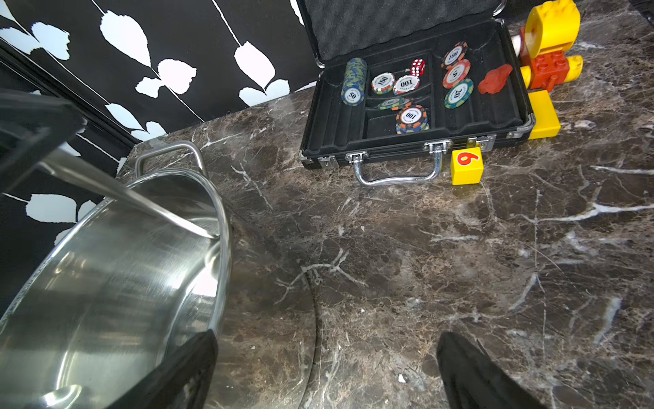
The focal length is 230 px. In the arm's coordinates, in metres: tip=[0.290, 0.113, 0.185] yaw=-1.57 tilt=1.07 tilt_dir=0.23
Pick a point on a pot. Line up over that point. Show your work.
Pot: pixel (135, 284)
Spot straight below the gripper: (389, 355)
Offset right in the image ≈ -0.285 m
Offset up in the image ≈ 0.068 m
Image right, in the arm's axes = (cos(yaw), sin(yaw)) = (cos(-1.57), sin(-1.57)) = (0.001, -1.000)
Image up, in the arm's axes = (-sin(yaw), cos(yaw)) = (1.000, 0.001)
Move = offset right * image right + offset up * image up = -0.285 * (0.001, -1.000) + 0.068 * (1.000, 0.001) = (0.068, 0.285) m
Target = tip + move = (0.290, 0.113) + (0.068, 0.285) = (0.358, 0.398) m
Length of the move = sqrt(0.068^2 + 0.285^2) = 0.293 m
Lined up before moving (within 0.02 m)? 0.293 >= 0.02, so no
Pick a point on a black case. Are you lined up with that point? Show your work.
Black case: pixel (348, 134)
Spot straight below the gripper: (389, 355)
Offset right in the image ≈ -0.018 m
Offset up in the image ≈ 0.272 m
Image right, in the arm's axes = (cos(yaw), sin(yaw)) = (cos(-1.57), sin(-1.57)) = (0.001, -1.000)
Image up, in the arm's axes = (-sin(yaw), cos(yaw)) = (1.000, 0.001)
Move = offset right * image right + offset up * image up = -0.018 * (0.001, -1.000) + 0.272 * (1.000, 0.001) = (0.272, 0.018) m
Target = tip + move = (0.290, 0.113) + (0.272, 0.018) = (0.562, 0.131) m
Length of the move = sqrt(0.272^2 + 0.018^2) = 0.273 m
Lined up (within 0.02 m)? 0.273 >= 0.02, so no
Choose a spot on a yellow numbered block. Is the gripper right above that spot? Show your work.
Yellow numbered block: pixel (466, 166)
Spot straight below the gripper: (389, 355)
Offset right in the image ≈ 0.112 m
Offset up in the image ≈ 0.164 m
Image right, in the arm's axes = (cos(yaw), sin(yaw)) = (cos(-1.57), sin(-1.57)) = (0.001, -1.000)
Image up, in the arm's axes = (-sin(yaw), cos(yaw)) = (1.000, 0.001)
Move = offset right * image right + offset up * image up = 0.112 * (0.001, -1.000) + 0.164 * (1.000, 0.001) = (0.164, -0.112) m
Target = tip + move = (0.290, 0.113) + (0.164, -0.112) = (0.454, 0.001) m
Length of the move = sqrt(0.164^2 + (-0.112)^2) = 0.199 m
Lined up (within 0.02 m)? 0.199 >= 0.02, so no
